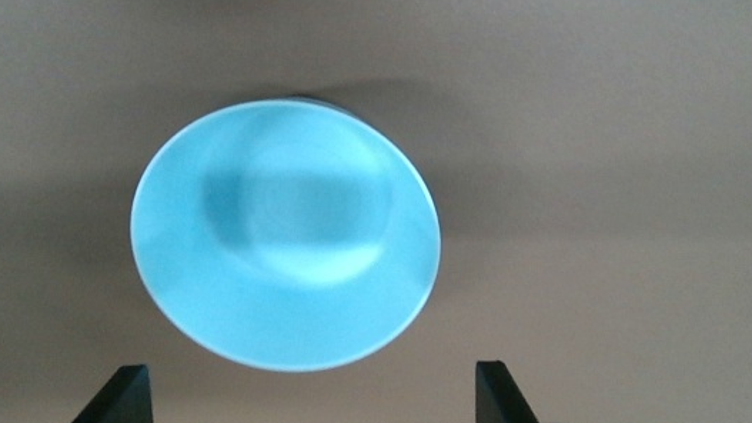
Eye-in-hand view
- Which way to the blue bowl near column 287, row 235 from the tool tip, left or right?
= left
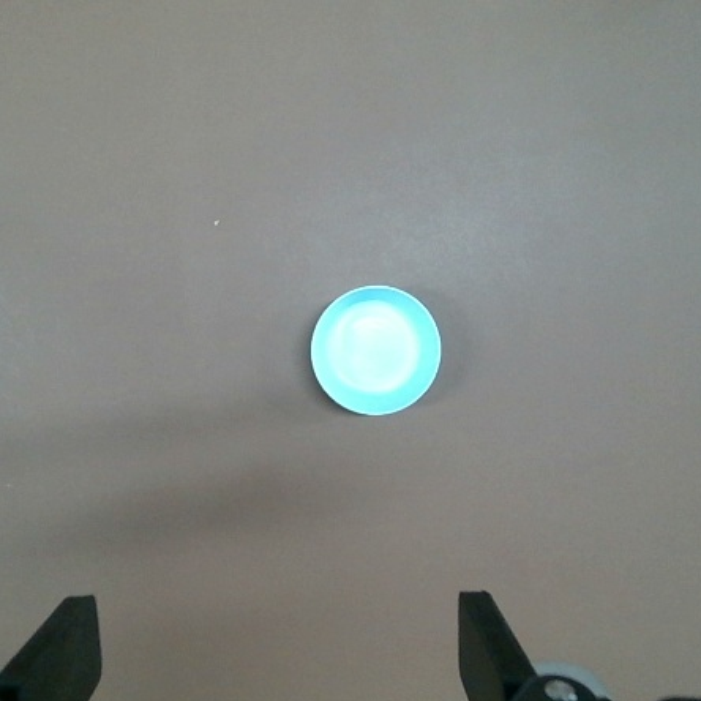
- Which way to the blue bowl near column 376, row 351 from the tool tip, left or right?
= right
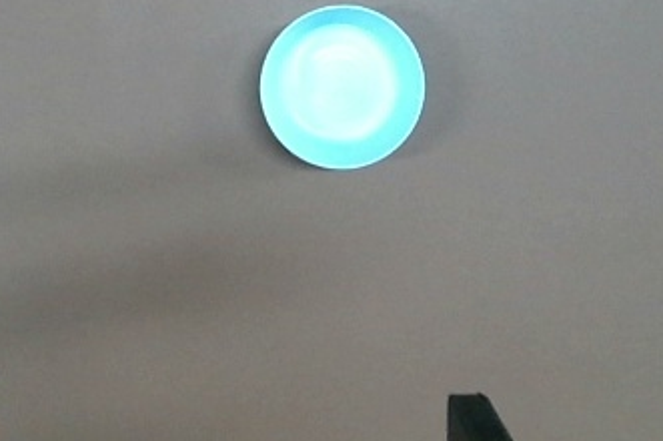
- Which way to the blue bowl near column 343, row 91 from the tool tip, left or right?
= right
